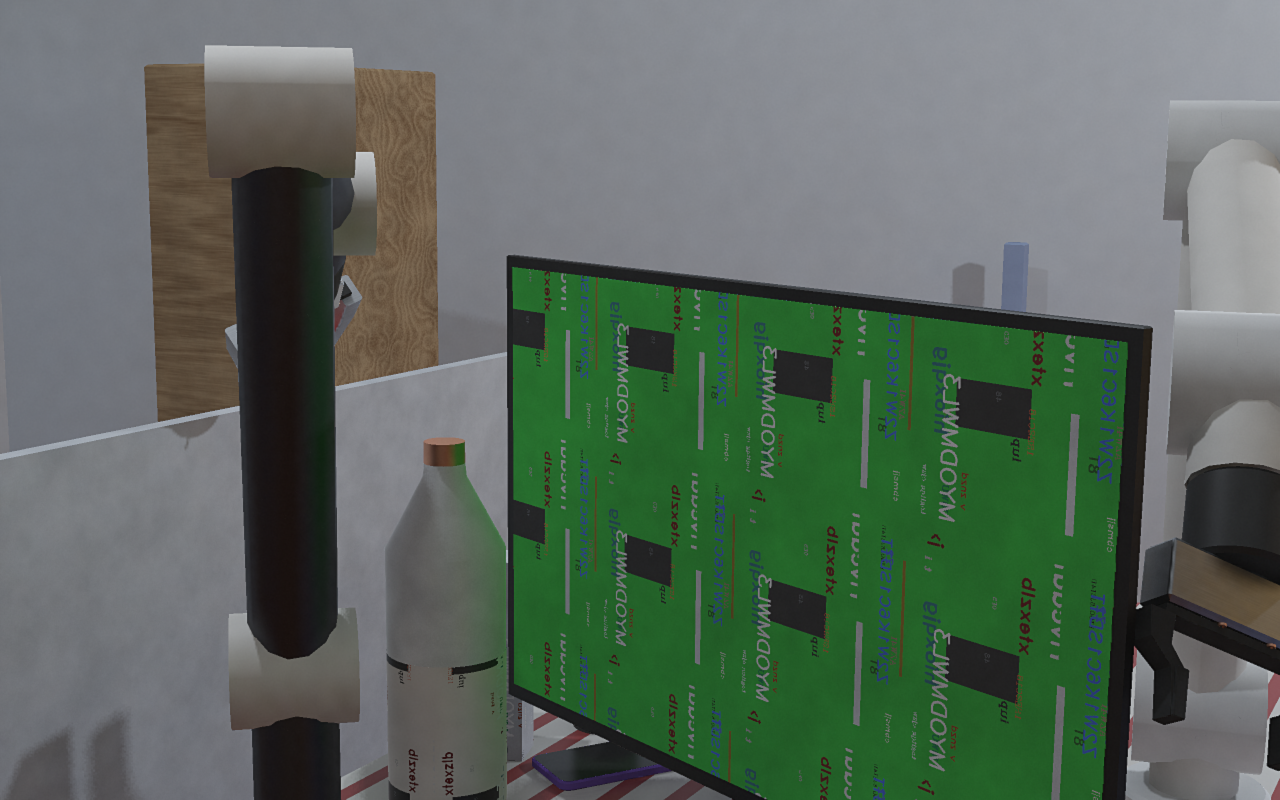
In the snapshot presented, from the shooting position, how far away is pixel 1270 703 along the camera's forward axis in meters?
1.585

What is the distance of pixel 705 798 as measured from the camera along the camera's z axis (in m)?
1.349

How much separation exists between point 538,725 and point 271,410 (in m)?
0.546

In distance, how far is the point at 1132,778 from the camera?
4.289ft

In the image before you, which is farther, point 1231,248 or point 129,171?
point 129,171

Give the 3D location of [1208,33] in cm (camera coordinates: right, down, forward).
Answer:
(116.3, -75.0, 340.5)

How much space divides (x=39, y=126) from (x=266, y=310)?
318.3 centimetres

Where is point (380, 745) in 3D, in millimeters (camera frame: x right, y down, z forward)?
(-288, 383, 1846)

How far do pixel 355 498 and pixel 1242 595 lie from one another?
1.064m

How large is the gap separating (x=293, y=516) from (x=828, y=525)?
1.152 ft

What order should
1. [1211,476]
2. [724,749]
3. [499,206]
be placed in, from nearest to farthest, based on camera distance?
[1211,476], [724,749], [499,206]

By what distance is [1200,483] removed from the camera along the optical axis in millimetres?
947

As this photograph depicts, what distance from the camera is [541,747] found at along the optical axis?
1457 millimetres

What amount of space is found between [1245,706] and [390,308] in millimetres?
1705

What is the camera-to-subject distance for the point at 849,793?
3.489ft

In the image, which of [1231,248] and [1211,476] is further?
[1231,248]

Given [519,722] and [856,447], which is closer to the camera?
[856,447]

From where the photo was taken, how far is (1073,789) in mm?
924

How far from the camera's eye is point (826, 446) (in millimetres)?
1050

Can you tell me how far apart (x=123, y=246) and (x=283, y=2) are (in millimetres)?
701

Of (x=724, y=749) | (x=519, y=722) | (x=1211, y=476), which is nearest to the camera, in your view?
(x=1211, y=476)

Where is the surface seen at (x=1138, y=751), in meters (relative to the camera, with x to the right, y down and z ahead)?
(0.381, 0.268, 1.271)

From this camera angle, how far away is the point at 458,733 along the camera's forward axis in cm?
119.6
